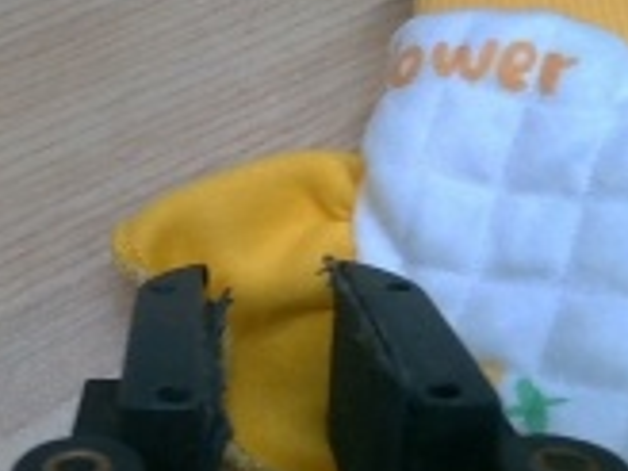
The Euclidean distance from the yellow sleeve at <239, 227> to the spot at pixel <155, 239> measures 0.4 inches.
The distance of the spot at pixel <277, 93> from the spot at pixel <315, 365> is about 2.1 inches.
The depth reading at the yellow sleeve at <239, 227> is 3.8 inches.
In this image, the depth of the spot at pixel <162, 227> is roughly 3.8 inches.
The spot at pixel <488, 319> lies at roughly 3.7 inches from the camera.
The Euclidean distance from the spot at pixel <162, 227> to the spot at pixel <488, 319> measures 1.5 inches.
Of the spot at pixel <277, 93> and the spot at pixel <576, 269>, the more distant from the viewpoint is the spot at pixel <277, 93>.
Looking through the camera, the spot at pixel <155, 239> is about 3.8 inches away.
